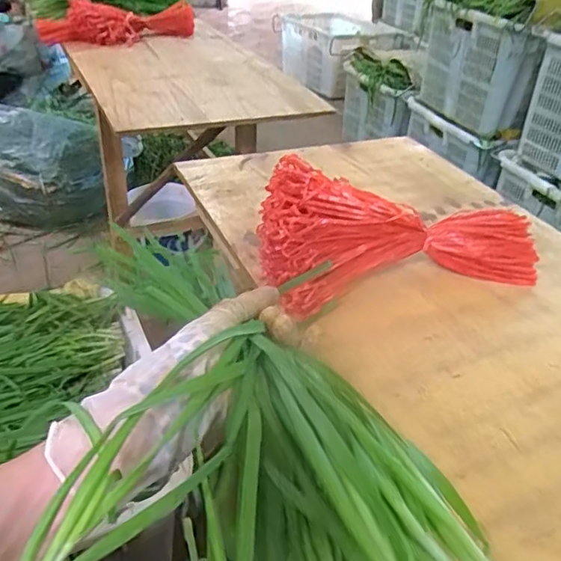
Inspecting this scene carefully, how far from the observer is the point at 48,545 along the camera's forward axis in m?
0.251

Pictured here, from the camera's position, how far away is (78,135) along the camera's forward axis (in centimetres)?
172.8

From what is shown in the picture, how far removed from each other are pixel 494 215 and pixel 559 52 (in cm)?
108.1

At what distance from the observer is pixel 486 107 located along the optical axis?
1.737m

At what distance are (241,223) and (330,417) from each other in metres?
0.476

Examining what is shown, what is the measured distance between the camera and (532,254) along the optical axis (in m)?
0.650

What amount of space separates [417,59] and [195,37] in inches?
37.77

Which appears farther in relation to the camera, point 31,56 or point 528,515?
point 31,56

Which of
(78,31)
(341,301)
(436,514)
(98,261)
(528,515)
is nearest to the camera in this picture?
(436,514)

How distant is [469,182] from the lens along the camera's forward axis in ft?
2.888

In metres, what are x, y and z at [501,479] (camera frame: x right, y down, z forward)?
(0.176, 0.158, 0.431)

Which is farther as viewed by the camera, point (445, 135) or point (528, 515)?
point (445, 135)

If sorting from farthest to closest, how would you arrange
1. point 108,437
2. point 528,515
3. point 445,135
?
point 445,135
point 528,515
point 108,437

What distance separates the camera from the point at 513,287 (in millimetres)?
647

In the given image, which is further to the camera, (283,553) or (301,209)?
(301,209)

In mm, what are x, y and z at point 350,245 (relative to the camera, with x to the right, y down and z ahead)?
(77, -39, 600)

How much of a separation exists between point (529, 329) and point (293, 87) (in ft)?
2.752

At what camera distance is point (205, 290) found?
0.436 m

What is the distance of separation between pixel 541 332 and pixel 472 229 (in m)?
0.147

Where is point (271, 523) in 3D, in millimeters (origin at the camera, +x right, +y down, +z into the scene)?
(-5, 137, 304)

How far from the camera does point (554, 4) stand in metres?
1.498

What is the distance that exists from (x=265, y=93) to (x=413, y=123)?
1049 mm

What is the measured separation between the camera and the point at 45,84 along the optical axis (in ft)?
6.865
